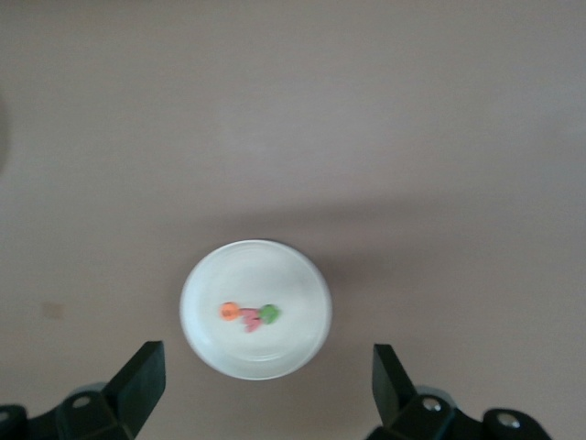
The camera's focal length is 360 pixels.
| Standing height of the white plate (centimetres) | 2.3 |
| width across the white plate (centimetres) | 20.3 |
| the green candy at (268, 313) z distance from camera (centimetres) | 49.4 |
